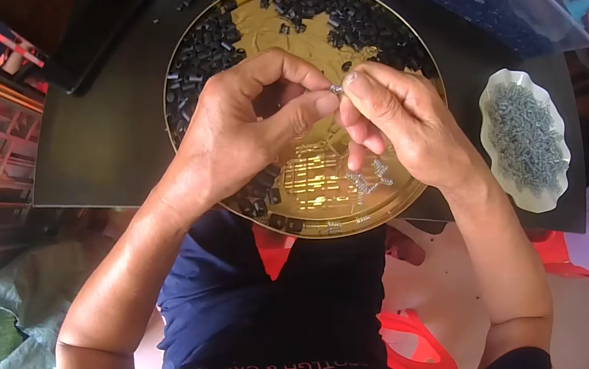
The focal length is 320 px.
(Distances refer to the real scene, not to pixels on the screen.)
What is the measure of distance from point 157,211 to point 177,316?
11.32 inches

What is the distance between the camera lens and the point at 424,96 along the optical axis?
0.193 metres

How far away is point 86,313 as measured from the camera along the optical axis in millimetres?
221

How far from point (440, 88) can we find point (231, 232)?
348 millimetres

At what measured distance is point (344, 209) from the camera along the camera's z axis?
12.35 inches

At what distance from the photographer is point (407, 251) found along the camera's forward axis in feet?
3.395

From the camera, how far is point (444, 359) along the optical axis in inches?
26.81

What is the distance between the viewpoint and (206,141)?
0.191m

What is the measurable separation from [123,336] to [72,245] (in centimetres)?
53.0

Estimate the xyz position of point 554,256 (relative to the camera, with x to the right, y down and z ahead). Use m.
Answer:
(0.776, 0.165, 0.681)

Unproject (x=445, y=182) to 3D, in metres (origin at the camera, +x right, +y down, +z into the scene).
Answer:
(0.107, -0.004, 0.207)

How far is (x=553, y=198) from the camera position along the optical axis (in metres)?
0.329

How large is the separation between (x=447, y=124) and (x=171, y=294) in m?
0.423

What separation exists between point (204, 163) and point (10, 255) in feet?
2.254

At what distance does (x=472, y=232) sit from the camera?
0.256m

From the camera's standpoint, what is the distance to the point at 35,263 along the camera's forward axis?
0.528 metres

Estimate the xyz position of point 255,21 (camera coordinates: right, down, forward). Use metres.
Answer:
(-0.039, -0.188, 0.325)
